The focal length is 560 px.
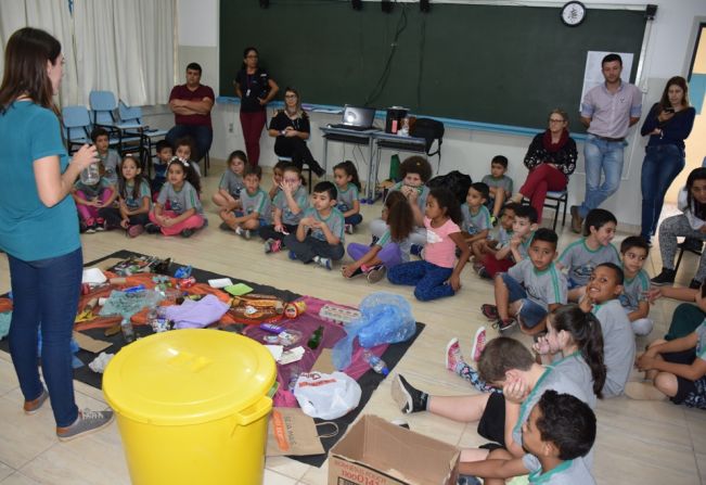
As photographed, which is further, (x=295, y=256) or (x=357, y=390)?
(x=295, y=256)

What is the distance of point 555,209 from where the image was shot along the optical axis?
241 inches

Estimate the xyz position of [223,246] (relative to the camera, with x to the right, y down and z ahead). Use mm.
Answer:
(-1109, 37, 4789)

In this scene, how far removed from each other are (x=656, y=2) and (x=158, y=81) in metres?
6.14

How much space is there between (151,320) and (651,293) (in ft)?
9.77

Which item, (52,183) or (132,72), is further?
(132,72)

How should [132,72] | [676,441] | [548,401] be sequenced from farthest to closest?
1. [132,72]
2. [676,441]
3. [548,401]

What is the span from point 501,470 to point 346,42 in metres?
5.96

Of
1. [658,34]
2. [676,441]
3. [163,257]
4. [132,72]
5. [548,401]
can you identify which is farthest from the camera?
[132,72]

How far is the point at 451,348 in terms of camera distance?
3014 mm

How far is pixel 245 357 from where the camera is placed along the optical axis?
175 centimetres

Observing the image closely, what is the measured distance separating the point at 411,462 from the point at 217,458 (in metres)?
0.74

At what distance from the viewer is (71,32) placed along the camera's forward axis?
6477mm

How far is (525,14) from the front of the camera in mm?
6059

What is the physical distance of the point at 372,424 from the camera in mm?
2061

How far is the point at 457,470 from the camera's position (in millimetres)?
1829

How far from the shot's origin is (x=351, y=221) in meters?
5.38

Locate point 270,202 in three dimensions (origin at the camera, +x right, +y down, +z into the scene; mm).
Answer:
(-760, -370, 5141)

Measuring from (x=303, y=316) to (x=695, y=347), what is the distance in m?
2.17

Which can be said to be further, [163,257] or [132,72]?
[132,72]

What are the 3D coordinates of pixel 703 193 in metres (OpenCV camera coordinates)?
(2.67, -0.37, 4.25)

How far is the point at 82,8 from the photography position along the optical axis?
21.5ft

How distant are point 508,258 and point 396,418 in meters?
2.11
